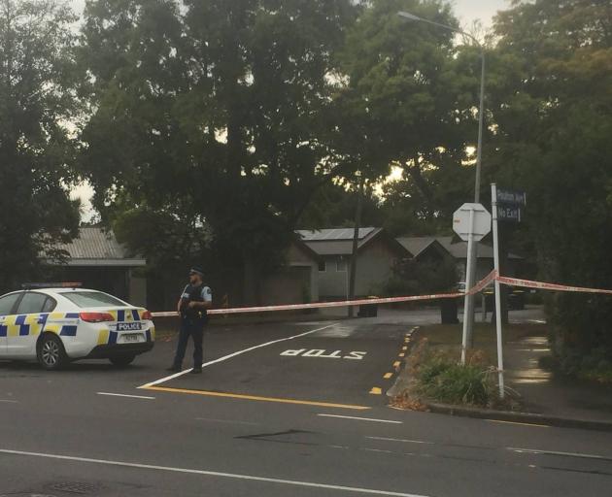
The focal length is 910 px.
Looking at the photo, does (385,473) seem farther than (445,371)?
No

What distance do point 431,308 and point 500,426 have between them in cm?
4819

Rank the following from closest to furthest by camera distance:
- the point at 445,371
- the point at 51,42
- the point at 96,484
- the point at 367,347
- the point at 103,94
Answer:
the point at 96,484 → the point at 445,371 → the point at 367,347 → the point at 51,42 → the point at 103,94

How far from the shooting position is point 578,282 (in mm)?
15141

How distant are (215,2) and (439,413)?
2602 cm

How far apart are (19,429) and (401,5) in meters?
26.0

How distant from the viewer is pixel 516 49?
30266 millimetres

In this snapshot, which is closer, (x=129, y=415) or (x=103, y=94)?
(x=129, y=415)

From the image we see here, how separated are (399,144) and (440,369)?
814 inches

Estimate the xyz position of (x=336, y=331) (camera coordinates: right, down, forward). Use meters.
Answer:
(0.96, 2.60, 28.61)

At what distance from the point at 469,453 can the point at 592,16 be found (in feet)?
72.1

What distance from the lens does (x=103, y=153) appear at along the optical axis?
28.9 meters

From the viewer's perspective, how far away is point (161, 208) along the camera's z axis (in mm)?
39844

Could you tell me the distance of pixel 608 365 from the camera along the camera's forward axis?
1448cm

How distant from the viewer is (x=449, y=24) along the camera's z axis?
108 feet

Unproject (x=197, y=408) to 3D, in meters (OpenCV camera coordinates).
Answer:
(-1.34, 1.97, 11.30)

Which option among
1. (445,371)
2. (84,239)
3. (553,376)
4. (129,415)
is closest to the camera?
(129,415)

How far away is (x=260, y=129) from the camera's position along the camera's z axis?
35.0 metres

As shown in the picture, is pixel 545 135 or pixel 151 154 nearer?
pixel 545 135

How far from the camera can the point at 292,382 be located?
14.5 m

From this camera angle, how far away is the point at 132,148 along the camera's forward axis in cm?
3069

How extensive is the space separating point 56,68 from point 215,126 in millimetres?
8331

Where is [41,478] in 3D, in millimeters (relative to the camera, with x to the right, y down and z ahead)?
(-2077, 1803, 7172)
